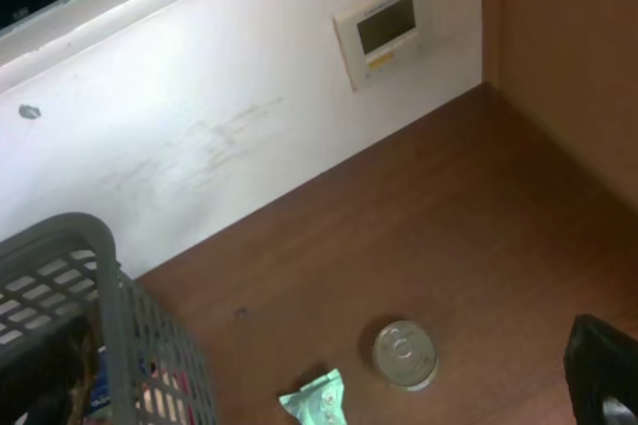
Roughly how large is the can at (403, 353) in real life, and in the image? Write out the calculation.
True size ≈ 7.7 cm
Opposite edges: (381, 331), (431, 381)
Apparent size = √((431 - 381)² + (381 - 331)²) = 71 px
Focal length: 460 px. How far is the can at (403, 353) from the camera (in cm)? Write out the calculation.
Depth = focal length · true size / apparent size = 460 · 7.7 / 71 = 49.9 cm
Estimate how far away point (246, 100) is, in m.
0.579
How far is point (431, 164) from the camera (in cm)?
71.1
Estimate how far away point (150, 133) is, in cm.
54.9
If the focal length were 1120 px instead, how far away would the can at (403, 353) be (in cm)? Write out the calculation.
Depth = focal length · true size / apparent size = 1120 · 7.7 / 71 = 121.5 cm
